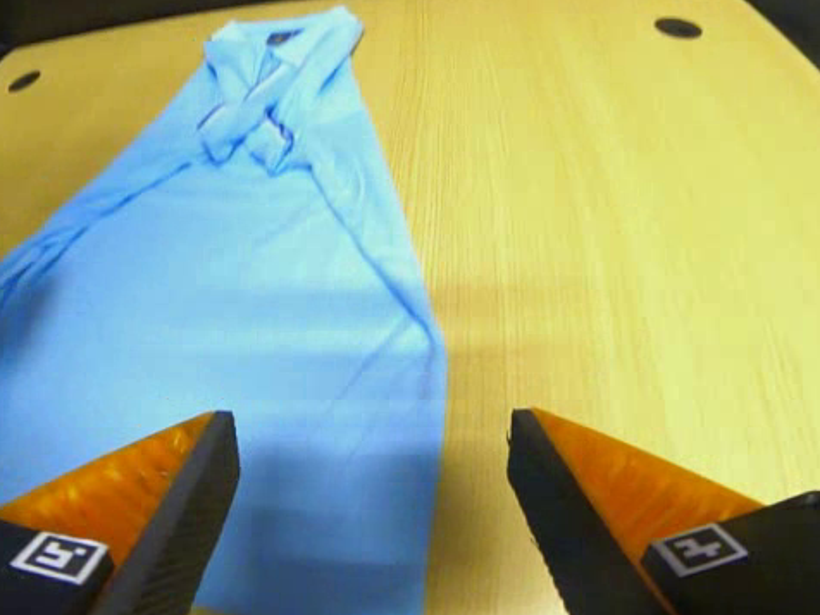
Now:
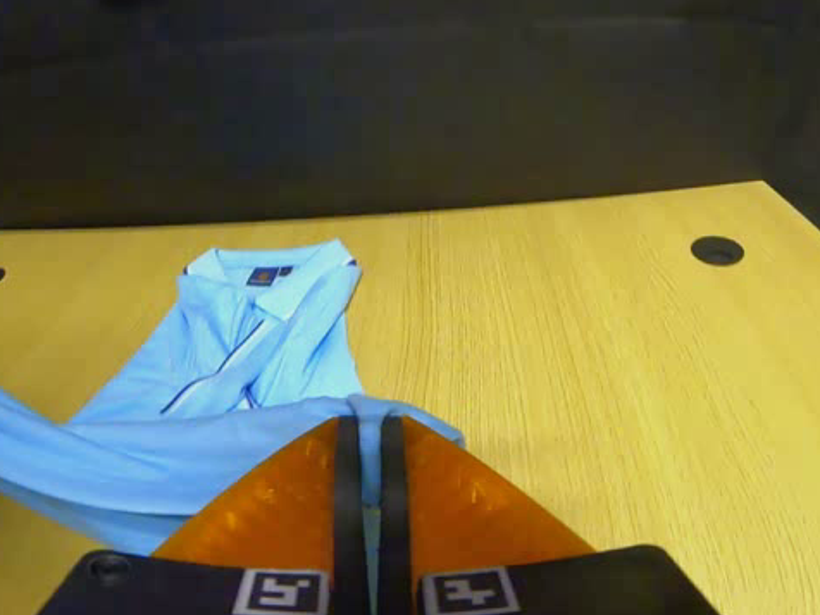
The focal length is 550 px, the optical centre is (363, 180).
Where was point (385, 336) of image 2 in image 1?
[384, 72]
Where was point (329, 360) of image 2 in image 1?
[338, 88]
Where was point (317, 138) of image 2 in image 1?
out of view
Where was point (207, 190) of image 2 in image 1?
out of view
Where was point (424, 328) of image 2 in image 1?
[415, 66]
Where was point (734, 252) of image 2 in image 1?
[694, 30]
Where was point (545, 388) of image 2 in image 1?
[511, 103]
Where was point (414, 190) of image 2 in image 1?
out of view
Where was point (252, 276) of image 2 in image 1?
[269, 38]
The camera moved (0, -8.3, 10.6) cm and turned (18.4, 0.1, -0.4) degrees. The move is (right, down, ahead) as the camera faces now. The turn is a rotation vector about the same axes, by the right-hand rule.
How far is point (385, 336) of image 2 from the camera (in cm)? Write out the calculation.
In image 1: (384, 72)
Lens distortion: too large to triangulate
Depth by eye: about 39.7 cm
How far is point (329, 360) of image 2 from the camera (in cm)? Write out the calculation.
In image 1: (338, 88)
Lens distortion: too large to triangulate
Depth by eye: about 37.4 cm
